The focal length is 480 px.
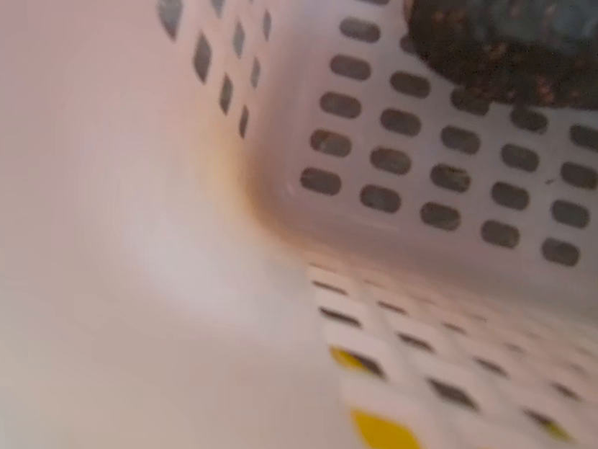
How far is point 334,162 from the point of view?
0.415ft

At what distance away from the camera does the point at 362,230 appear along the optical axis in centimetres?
12.5

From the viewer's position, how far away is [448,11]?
0.324 ft

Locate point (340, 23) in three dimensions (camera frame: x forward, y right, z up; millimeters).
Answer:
(129, 10, 47)

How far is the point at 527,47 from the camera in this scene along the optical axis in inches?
3.74

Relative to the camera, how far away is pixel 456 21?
0.099 m

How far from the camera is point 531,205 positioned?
0.434 feet

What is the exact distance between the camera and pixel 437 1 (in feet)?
0.329

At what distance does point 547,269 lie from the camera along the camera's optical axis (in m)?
0.131

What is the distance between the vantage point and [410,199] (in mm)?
129

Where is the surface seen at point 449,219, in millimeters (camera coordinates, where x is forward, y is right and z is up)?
(129, 38, 1)
